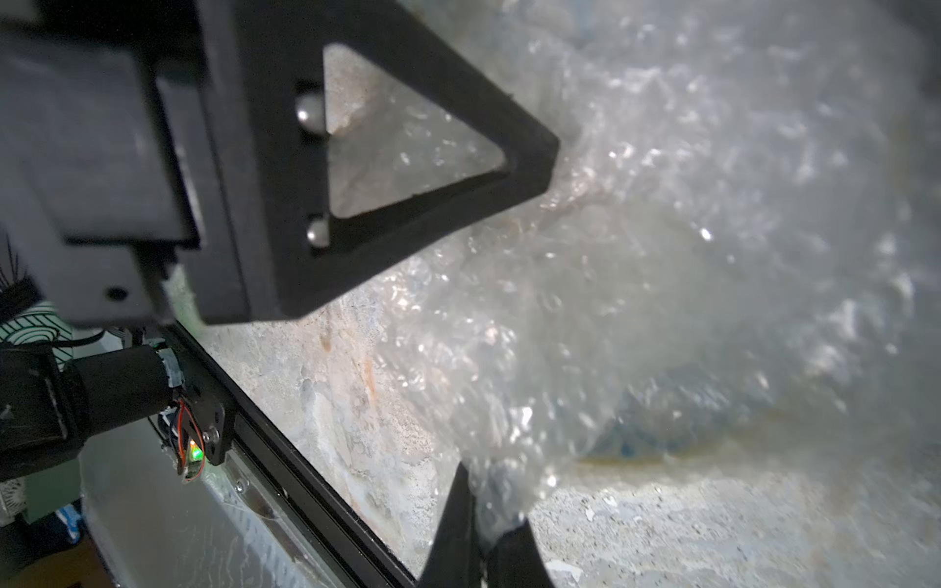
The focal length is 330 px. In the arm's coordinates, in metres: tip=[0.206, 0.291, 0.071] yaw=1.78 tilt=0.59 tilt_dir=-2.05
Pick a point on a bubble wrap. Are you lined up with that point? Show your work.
Bubble wrap: at (733, 241)
Going straight down, the gripper lands at: (542, 394)
Offset right in the picture ≈ 0.064 m
Offset up in the picture ≈ 0.065 m
Picture right, in the arm's axes = (cos(yaw), sin(yaw)) = (cos(1.78), sin(1.78)) = (-0.208, 0.978)
Picture up, in the arm's axes = (-sin(yaw), cos(yaw)) = (-0.978, -0.208)
Move = offset right × picture right + offset up × picture up = 0.064 × (-0.208, 0.978) + 0.065 × (-0.978, -0.208) = (-0.077, 0.049) m
Goal = tip + move = (0.206, 0.291) + (-0.077, 0.049) = (0.129, 0.340) m
Distance to move = √((-0.077)² + 0.049²) = 0.091 m
Lined up (within 0.02 m)? 0.091 ≥ 0.02, so no
